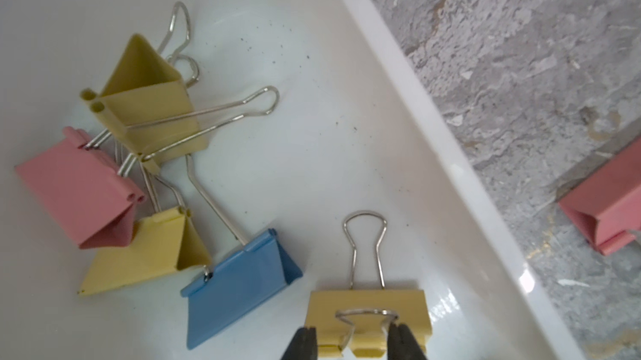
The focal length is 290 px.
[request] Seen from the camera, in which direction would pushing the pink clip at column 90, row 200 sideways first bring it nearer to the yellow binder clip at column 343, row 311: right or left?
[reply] Right.
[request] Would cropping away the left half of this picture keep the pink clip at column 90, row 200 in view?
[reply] No.
